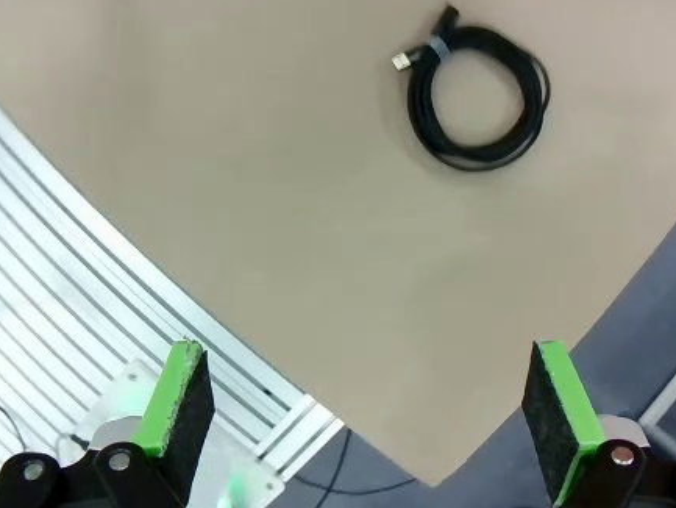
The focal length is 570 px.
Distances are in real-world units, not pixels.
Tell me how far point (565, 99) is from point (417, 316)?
0.237 metres

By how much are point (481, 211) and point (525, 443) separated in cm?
122.4

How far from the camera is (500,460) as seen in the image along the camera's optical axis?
1.495 meters

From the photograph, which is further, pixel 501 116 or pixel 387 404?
pixel 387 404

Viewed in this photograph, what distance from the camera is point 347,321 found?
493 millimetres

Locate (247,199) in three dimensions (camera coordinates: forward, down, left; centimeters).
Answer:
(47.6, -4.6, 7.7)

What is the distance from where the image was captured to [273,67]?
1.512ft

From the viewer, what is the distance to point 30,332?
637 millimetres

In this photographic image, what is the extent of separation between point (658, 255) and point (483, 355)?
118.2cm

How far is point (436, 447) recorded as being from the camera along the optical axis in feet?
1.685

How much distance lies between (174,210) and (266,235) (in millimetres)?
83

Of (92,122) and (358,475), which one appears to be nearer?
(92,122)

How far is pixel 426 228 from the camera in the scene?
48.4 cm

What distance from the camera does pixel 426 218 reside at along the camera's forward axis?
483 millimetres

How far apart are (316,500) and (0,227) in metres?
1.205

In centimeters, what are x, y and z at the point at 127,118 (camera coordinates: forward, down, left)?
(46.3, -11.6, 18.4)

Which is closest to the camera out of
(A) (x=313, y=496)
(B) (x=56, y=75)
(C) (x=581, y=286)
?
(B) (x=56, y=75)

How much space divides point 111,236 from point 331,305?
0.962 ft

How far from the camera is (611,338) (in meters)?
1.445

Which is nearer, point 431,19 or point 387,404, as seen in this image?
point 431,19

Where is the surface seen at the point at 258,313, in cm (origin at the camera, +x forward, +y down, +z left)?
(49.0, 5.2, 6.9)

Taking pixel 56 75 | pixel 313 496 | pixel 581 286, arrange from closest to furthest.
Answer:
pixel 56 75
pixel 581 286
pixel 313 496

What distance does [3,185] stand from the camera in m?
0.609
